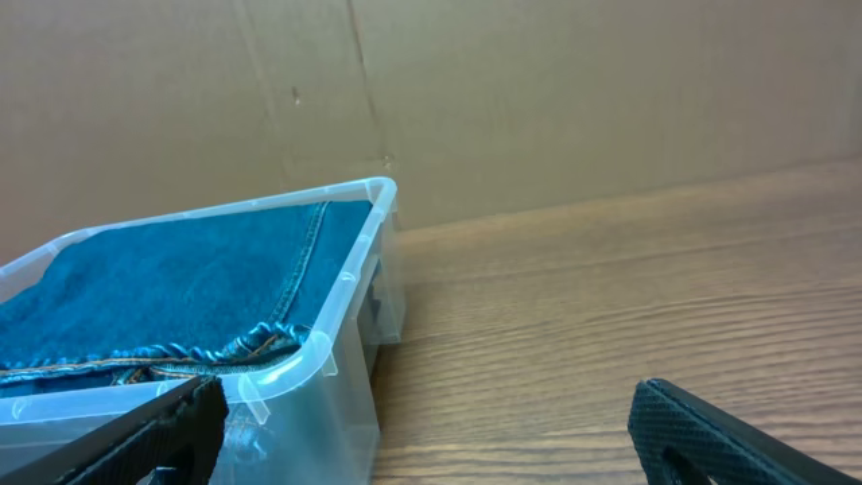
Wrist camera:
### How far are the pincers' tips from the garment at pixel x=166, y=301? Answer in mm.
~281 mm

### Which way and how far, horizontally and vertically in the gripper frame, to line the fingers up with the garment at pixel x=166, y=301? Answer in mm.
left 186 mm / down 95 mm

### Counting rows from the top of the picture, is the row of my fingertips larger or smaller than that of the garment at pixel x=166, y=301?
larger

